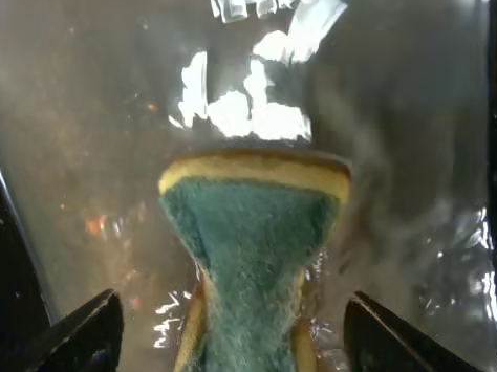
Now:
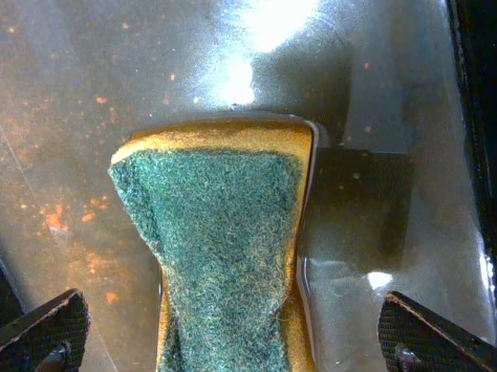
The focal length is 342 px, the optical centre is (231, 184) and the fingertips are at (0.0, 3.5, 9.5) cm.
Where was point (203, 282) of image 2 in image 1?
[237, 306]
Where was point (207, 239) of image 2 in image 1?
[247, 266]
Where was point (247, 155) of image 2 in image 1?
[294, 191]
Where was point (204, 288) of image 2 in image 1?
[238, 312]
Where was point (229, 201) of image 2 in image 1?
[272, 233]
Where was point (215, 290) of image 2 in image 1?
[248, 316]
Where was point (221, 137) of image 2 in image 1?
[266, 169]
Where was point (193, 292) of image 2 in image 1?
[227, 313]
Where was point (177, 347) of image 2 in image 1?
[203, 359]
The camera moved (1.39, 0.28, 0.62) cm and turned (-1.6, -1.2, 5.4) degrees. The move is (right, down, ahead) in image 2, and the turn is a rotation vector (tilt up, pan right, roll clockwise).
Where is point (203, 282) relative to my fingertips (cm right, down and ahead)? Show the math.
Same point in image 1: (237, 306)
Lens distortion: small
Corrected for the turn = (237, 306) rotated by (1.6, 1.2, -5.4) degrees = (255, 294)
Shift in x = 255 - 203 = 52 px
Pixels from centre = 255 - 231 = 24 px
Depth = (focal length * move right - pixels from centre * move ahead) / shift = (342 * 1.39 - 24 * 0.62) / 52 = (475.38 - 14.88) / 52 = 460.5 / 52 = 8.9 cm
Right of the camera = (x - centre x) * depth / focal length = (203 - 231) * 8.9 / 342 = -0.7 cm
Down from the camera = (y - centre y) * depth / focal length = (282 - 184) * 8.9 / 342 = 2.6 cm
From the fingertips = (right, down, depth) - fingertips = (-0.7, 2.6, 8.9) - (0.0, 3.5, 9.5) = (-0.7, -0.9, -0.6) cm
If I closed now, would that point be between the fingertips? maybe
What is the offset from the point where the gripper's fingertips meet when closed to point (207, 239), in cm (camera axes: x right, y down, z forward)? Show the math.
Same point in image 1: (247, 266)
Lens distortion: small
Corrected for the turn = (247, 266) rotated by (1.6, 1.2, -5.4) degrees = (261, 254)
Shift in x = 261 - 207 = 54 px
Pixels from centre = 261 - 231 = 30 px
Depth = (focal length * move right - pixels from centre * move ahead) / shift = (342 * 1.39 - 30 * 0.62) / 54 = (475.38 - 18.6) / 54 = 456.78 / 54 = 8.5 cm
Right of the camera = (x - centre x) * depth / focal length = (207 - 231) * 8.5 / 342 = -0.6 cm
Down from the camera = (y - centre y) * depth / focal length = (239 - 184) * 8.5 / 342 = 1.4 cm
From the fingertips = (right, down, depth) - fingertips = (-0.6, 1.4, 8.5) - (0.0, 3.5, 9.5) = (-0.6, -2.1, -1.0) cm
If I closed now, would that point be between the fingertips? no
